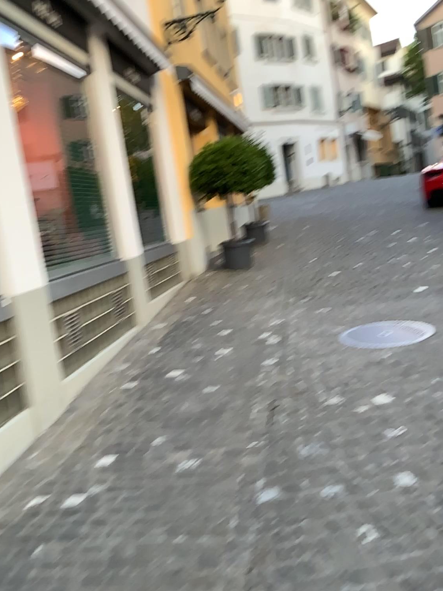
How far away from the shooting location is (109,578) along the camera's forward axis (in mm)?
2454

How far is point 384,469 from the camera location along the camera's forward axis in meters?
3.02

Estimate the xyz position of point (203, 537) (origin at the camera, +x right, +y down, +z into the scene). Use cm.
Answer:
(-7, 101, 266)

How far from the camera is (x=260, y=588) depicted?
2.30 m

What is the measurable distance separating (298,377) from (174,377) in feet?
3.21

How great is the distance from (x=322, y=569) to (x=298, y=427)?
132 cm

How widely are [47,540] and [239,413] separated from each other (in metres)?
1.54

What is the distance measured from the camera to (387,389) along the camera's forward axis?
4.03 m

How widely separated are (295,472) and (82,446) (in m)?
1.37

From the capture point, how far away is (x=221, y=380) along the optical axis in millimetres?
4652

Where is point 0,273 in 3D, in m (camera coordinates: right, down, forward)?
(-1.42, -0.14, 3.93)

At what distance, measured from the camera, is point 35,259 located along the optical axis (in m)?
4.26

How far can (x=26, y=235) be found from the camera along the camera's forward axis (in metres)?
4.15

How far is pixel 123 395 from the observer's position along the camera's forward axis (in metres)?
4.60

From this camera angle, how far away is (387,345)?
16.1 ft

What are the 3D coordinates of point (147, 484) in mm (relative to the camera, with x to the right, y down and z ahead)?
(-375, 956, 3195)
